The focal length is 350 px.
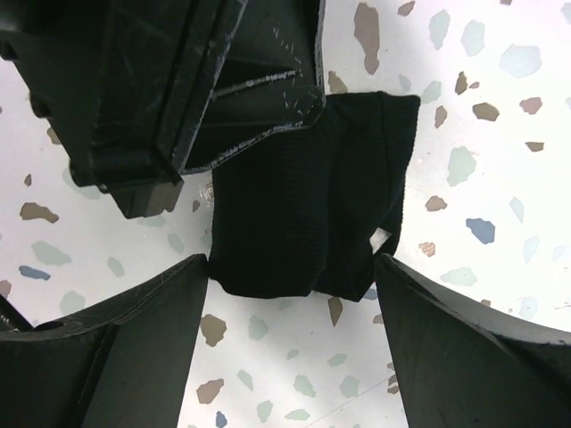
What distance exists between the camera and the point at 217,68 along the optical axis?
0.07 metres

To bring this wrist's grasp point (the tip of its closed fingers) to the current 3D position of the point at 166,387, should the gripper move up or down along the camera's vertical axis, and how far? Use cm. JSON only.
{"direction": "down", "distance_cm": 3.2}

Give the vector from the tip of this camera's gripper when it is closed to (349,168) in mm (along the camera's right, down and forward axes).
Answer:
(28, -42, 14)

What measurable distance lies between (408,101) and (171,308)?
0.14m

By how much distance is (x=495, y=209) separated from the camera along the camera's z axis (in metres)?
0.18

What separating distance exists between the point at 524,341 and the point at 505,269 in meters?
0.15

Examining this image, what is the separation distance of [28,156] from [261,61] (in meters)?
0.15

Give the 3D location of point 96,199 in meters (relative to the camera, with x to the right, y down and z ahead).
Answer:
(-0.100, -0.010, 0.179)

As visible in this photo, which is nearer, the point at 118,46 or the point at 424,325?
the point at 118,46

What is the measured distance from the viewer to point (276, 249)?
137mm

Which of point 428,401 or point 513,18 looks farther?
point 513,18

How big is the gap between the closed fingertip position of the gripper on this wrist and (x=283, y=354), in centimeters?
7.9

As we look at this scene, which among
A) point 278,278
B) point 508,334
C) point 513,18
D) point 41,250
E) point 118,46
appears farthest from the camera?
point 41,250

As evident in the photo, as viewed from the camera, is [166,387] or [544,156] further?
[544,156]

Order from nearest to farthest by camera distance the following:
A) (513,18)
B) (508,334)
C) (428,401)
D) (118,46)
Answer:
(118,46), (508,334), (428,401), (513,18)

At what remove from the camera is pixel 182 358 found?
0.385 feet

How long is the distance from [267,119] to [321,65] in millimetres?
26

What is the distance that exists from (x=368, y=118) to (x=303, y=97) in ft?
0.15

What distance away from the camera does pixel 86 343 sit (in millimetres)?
64

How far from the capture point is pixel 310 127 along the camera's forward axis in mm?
144

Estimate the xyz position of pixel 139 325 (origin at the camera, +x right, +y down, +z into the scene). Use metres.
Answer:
(-0.037, 0.026, 0.085)

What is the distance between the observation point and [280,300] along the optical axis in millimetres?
194

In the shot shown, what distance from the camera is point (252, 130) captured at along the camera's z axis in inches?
4.45

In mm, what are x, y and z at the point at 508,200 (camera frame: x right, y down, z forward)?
(114, -10, 184)

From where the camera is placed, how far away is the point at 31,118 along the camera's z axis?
169 millimetres

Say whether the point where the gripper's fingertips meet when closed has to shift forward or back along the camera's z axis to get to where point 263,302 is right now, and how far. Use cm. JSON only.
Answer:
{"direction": "forward", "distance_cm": 4.4}

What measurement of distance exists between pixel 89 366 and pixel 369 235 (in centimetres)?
13.3
